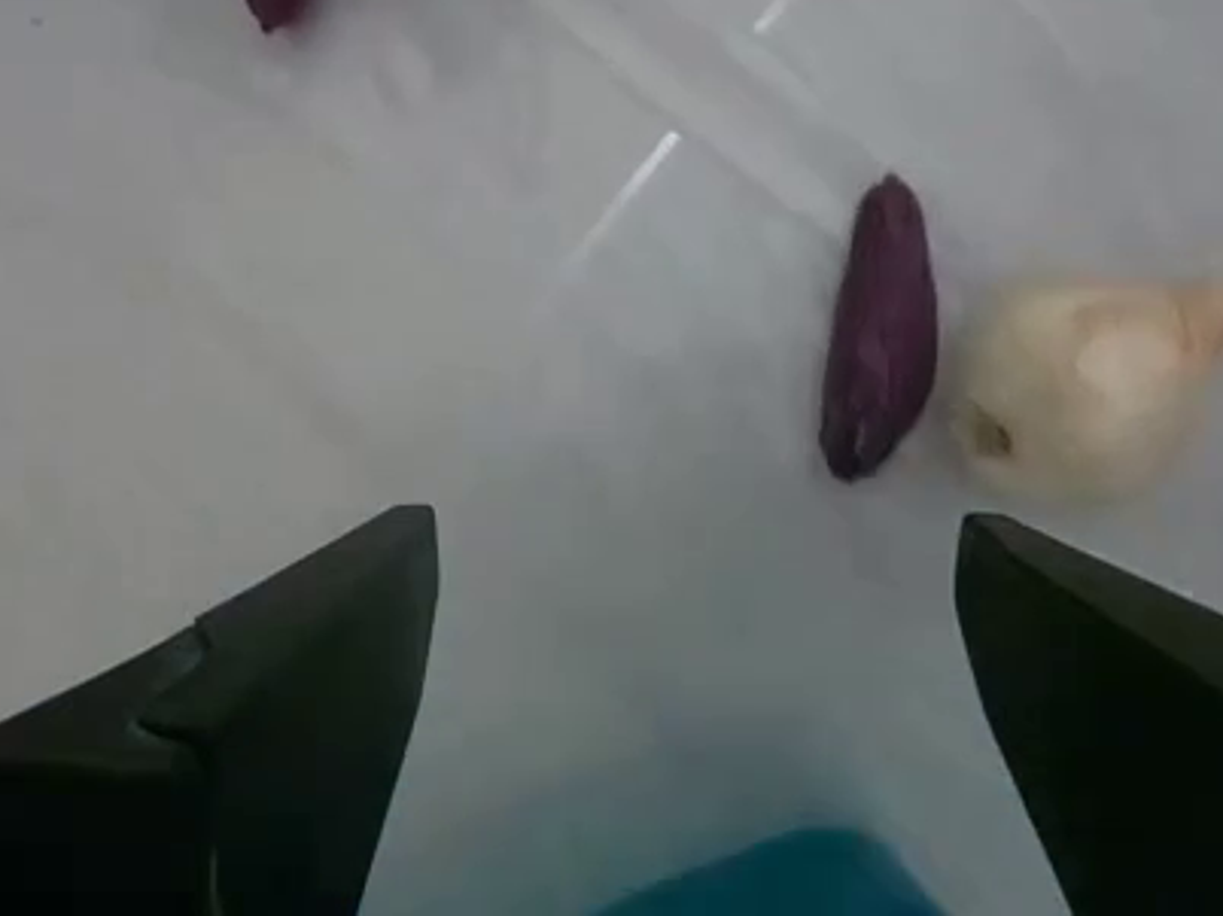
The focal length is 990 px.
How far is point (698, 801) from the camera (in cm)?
20.2
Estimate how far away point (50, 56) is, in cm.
21.9
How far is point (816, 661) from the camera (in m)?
0.202
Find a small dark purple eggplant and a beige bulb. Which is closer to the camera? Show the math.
Small dark purple eggplant: pixel (883, 354), depth ≈ 18.6 cm
Beige bulb: pixel (1090, 357), depth ≈ 16.0 cm
Depths: 16.0 < 18.6
Closer: beige bulb
